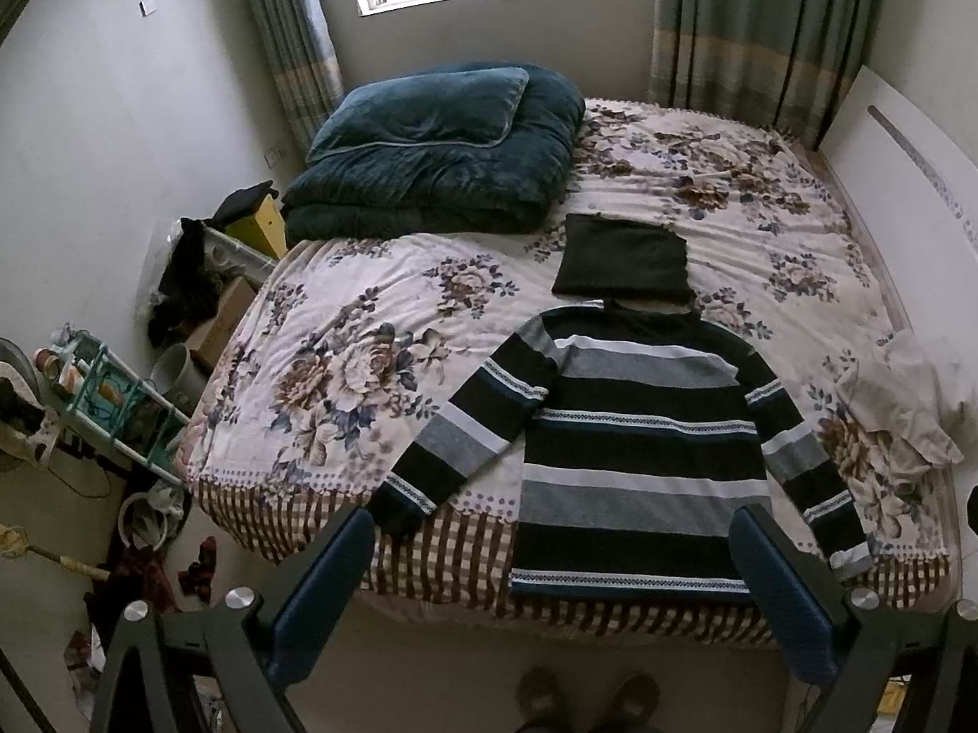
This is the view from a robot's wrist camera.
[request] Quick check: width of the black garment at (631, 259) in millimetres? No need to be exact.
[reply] about 287 mm
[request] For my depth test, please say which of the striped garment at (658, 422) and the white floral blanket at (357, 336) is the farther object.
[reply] the white floral blanket
